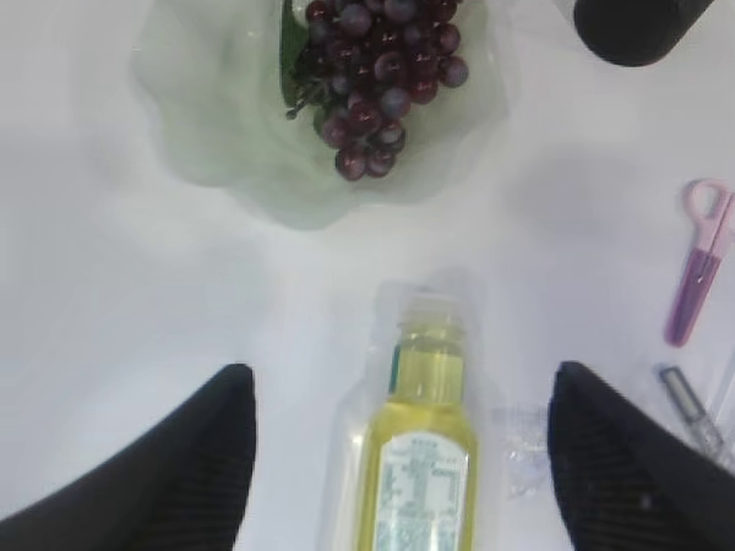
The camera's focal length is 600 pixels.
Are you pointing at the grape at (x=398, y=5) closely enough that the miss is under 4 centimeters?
no
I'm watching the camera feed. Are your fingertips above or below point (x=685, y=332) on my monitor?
below
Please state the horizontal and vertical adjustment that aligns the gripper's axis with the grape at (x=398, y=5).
0.1 centimeters left, then 8.0 centimeters up
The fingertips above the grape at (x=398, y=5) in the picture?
no
